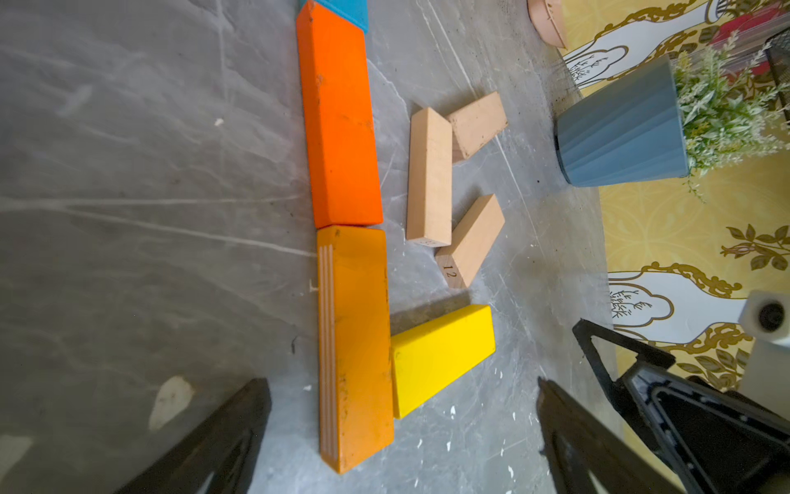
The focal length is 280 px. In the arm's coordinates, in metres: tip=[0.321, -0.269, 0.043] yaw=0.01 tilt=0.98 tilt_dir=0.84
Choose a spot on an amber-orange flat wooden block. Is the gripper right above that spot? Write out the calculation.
Amber-orange flat wooden block: at (355, 342)
Spot straight below the gripper: (357, 381)
Error right in the image ≈ -0.002 m
Error up in the image ≈ 0.014 m
Image right, in the arm's axes = (cos(yaw), sin(yaw)) = (cos(0.01), sin(0.01)) = (1.000, 0.010)
Image up, in the arm's axes = (-sin(yaw), cos(yaw)) = (-0.010, 1.000)
Move = error right × image right + error up × image up = -0.002 × (1.000, 0.010) + 0.014 × (-0.010, 1.000) = (-0.002, 0.014) m
Target = tip + move = (0.321, -0.269) + (-0.002, 0.014) = (0.319, -0.255) m
Distance to move = √((-0.002)² + 0.014²) = 0.014 m
Lined up (within 0.02 m)? 0.014 < 0.02, so yes
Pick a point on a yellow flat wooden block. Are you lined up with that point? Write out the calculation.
Yellow flat wooden block: at (440, 359)
Spot straight below the gripper: (357, 381)
Error right in the image ≈ 0.052 m
Error up in the image ≈ 0.000 m
Image right, in the arm's axes = (cos(yaw), sin(yaw)) = (cos(0.01), sin(0.01)) = (1.000, 0.010)
Image up, in the arm's axes = (-sin(yaw), cos(yaw)) = (-0.010, 1.000)
Move = error right × image right + error up × image up = 0.052 × (1.000, 0.010) + 0.000 × (-0.010, 1.000) = (0.052, 0.001) m
Target = tip + move = (0.321, -0.269) + (0.052, 0.001) = (0.373, -0.268) m
Distance to move = √(0.052² + 0.001²) = 0.052 m
Lined up (within 0.02 m)? 0.052 ≥ 0.02, so no
